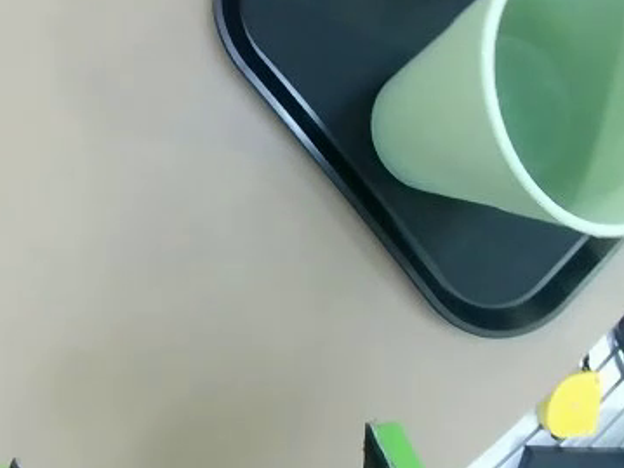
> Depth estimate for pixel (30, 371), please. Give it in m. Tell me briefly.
Around 0.292 metres.
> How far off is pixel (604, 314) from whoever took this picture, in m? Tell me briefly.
Close to 0.354 metres.
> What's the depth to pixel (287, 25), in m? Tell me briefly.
Estimated at 0.295 metres.
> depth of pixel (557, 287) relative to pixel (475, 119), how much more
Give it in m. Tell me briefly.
by 0.162 metres
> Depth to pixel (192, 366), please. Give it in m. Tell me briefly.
Pixel (192, 366) sits about 0.309 metres away.
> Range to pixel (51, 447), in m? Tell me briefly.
That's 0.299 metres.
